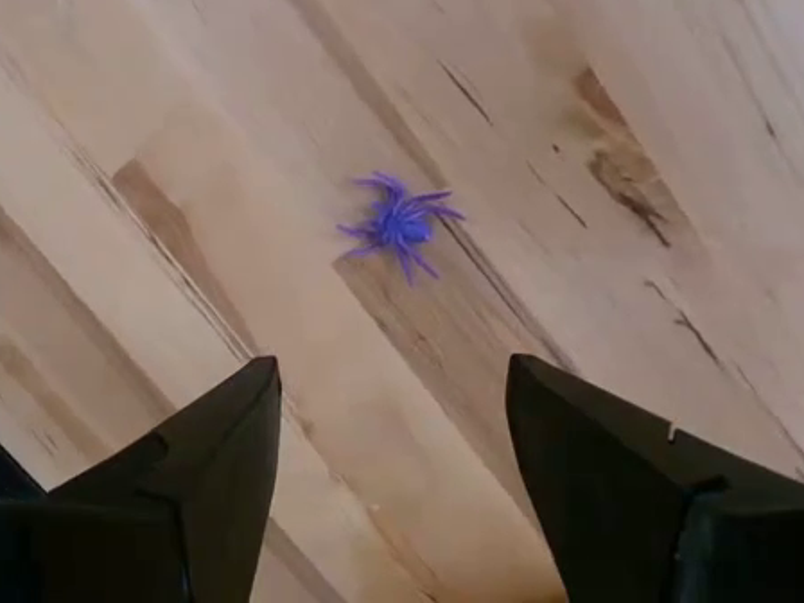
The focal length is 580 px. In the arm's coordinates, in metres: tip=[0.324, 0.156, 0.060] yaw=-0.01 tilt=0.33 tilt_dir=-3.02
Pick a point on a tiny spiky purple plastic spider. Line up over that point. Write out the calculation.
Tiny spiky purple plastic spider: at (393, 232)
Going straight down, the gripper lands at: (456, 259)
Error right in the image ≈ -0.018 m
Error up in the image ≈ 0.007 m
Image right, in the arm's axes = (cos(yaw), sin(yaw)) = (cos(-0.01), sin(-0.01)) = (1.000, -0.010)
Image up, in the arm's axes = (-sin(yaw), cos(yaw)) = (0.010, 1.000)
Move = error right × image right + error up × image up = -0.018 × (1.000, -0.010) + 0.007 × (0.010, 1.000) = (-0.018, 0.007) m
Target = tip + move = (0.324, 0.156) + (-0.018, 0.007) = (0.306, 0.163) m
Distance to move = √((-0.018)² + 0.007²) = 0.019 m
Lined up before moving (within 0.02 m)? 0.019 < 0.02, so yes
